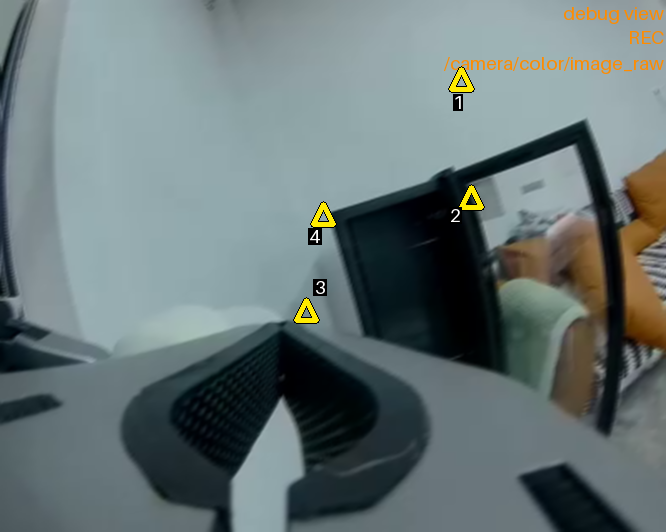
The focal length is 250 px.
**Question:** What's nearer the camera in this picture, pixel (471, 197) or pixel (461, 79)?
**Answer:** Pixel (471, 197)

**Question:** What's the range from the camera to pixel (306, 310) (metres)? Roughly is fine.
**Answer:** 1.28 m

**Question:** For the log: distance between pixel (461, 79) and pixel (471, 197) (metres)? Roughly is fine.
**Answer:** 0.89 m

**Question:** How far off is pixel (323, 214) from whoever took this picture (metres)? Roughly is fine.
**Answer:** 1.21 m

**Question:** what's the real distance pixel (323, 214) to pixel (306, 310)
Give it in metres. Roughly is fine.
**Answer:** 0.49 m

